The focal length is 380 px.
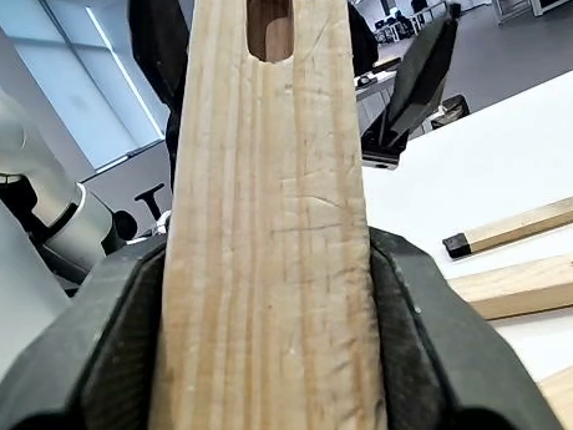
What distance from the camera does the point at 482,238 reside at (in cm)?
36.9

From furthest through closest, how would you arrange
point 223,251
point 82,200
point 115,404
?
point 82,200, point 223,251, point 115,404

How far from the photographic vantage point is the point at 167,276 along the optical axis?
7.4cm

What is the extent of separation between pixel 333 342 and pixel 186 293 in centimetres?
3.0

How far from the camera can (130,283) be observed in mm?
65

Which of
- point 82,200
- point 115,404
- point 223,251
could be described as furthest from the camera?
point 82,200

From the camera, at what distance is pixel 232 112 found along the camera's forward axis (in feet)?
0.283

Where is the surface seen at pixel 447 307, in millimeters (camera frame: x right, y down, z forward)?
(26, 15, 64)

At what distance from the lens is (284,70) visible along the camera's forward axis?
0.091 meters

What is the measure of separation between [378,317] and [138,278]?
0.150 feet

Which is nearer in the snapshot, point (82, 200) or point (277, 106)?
point (277, 106)

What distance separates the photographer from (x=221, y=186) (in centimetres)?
8.0

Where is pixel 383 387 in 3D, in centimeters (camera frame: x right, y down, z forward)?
(1.7, 3.1, 7.0)

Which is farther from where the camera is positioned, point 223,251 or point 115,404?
point 223,251

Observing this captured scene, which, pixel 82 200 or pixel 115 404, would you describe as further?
pixel 82 200

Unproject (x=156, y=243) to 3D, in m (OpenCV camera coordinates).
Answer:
(-0.029, 0.006, 0.082)

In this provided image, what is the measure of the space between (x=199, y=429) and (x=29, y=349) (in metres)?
0.032

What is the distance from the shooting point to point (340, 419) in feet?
0.217

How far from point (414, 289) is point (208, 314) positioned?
3.8 cm

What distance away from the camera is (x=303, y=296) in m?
0.075

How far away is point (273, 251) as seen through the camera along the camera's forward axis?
0.257ft

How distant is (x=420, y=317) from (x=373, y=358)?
0.015 meters

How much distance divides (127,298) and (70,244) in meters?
0.305
